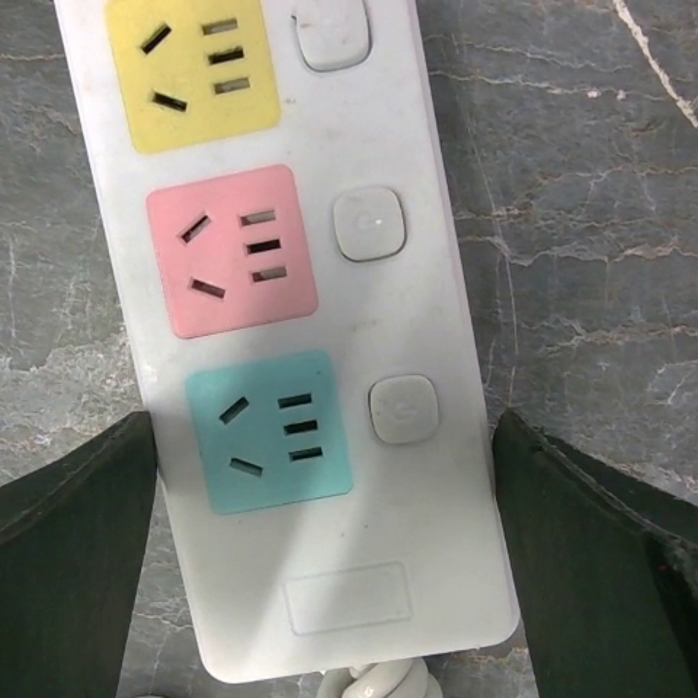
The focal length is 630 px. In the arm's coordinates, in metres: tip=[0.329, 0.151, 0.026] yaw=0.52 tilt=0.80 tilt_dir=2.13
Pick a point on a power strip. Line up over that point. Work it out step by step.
Power strip: pixel (256, 108)
Where the gripper would land: (326, 421)
Gap right in the image ≈ -0.012 m
Gap up in the image ≈ 0.067 m
Image right, in the arm's axes = (cos(yaw), sin(yaw)) = (cos(0.52), sin(0.52)) = (0.868, 0.497)
Image up, in the arm's axes = (-sin(yaw), cos(yaw)) = (-0.497, 0.868)
Move = gap right × image right + gap up × image up = -0.012 × (0.868, 0.497) + 0.067 × (-0.497, 0.868) = (-0.044, 0.052) m
New position = tip + move = (0.329, 0.151) + (-0.044, 0.052) = (0.285, 0.203) m
Length of the move = √((-0.044)² + 0.052²) = 0.068 m
Lined up to begin with (within 0.02 m)? 0.068 ≥ 0.02, so no
